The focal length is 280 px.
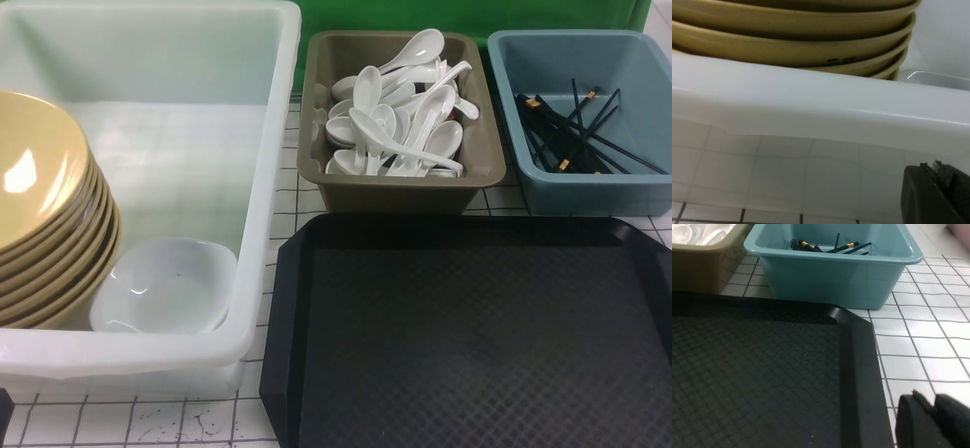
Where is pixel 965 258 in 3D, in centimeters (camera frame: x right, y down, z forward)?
(29.3, -15.7, 57.7)

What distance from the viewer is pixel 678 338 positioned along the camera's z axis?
0.340 metres

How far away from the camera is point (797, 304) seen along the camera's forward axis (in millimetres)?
393

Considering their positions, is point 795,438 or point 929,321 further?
point 929,321

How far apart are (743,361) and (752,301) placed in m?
0.112

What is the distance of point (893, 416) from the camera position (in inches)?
10.45

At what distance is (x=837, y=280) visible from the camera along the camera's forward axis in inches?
14.54

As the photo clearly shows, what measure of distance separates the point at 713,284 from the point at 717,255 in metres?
0.055

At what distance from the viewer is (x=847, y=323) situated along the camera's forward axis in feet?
1.181

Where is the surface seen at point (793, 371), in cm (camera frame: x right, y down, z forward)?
(-3.0, 3.8, 30.6)

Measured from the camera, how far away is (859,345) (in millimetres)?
316

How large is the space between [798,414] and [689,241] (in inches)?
14.61

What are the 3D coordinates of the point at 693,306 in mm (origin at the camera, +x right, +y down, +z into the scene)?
(-177, -40, 393)

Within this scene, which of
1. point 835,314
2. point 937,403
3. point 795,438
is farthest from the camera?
point 835,314

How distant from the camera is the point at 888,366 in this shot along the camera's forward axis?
32.0 cm

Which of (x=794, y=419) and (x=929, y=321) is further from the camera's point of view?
(x=929, y=321)

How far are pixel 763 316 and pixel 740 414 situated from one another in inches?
6.32

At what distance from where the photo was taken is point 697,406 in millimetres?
264

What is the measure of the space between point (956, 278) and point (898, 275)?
20.3 cm

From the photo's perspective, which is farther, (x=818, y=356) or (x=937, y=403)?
(x=818, y=356)

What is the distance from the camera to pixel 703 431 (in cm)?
24.5

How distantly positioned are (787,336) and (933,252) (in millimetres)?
410

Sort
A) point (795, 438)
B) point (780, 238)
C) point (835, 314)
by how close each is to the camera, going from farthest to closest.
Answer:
point (780, 238) > point (835, 314) > point (795, 438)
